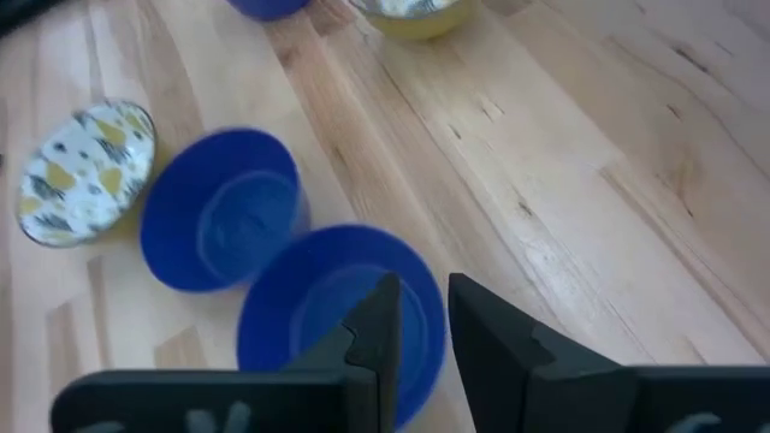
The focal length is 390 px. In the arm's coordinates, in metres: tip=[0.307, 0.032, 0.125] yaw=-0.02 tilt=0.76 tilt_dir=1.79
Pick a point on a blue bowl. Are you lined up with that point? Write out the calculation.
Blue bowl: pixel (321, 276)
Going straight down, the gripper lands at: (455, 332)
Gap right in the image ≈ -0.085 m
Gap up in the image ≈ 0.037 m
Image right, in the arm's axes = (cos(yaw), sin(yaw)) = (cos(-0.02), sin(-0.02)) = (1.000, -0.020)
Image up, in the arm's axes = (-sin(yaw), cos(yaw)) = (0.020, 1.000)
Move = gap right × image right + gap up × image up = -0.085 × (1.000, -0.020) + 0.037 × (0.020, 1.000) = (-0.084, 0.039) m
Target = tip + move = (0.307, 0.032) + (-0.084, 0.039) = (0.223, 0.071) m
Distance to move = √((-0.084)² + 0.039²) = 0.093 m
Lined up (within 0.02 m)? 0.093 ≥ 0.02, so no
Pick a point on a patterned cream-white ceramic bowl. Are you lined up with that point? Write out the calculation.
Patterned cream-white ceramic bowl: pixel (89, 167)
Going straight down, the gripper lands at: (455, 332)
Gap right in the image ≈ -0.294 m
Gap up in the image ≈ 0.136 m
Image right, in the arm's axes = (cos(yaw), sin(yaw)) = (cos(-0.02), sin(-0.02)) = (1.000, -0.020)
Image up, in the arm's axes = (-sin(yaw), cos(yaw)) = (0.020, 1.000)
Move = gap right × image right + gap up × image up = -0.294 × (1.000, -0.020) + 0.136 × (0.020, 1.000) = (-0.291, 0.142) m
Target = tip + move = (0.307, 0.032) + (-0.291, 0.142) = (0.016, 0.174) m
Distance to move = √((-0.291)² + 0.142²) = 0.324 m
Lined up (within 0.02 m)? 0.324 ≥ 0.02, so no
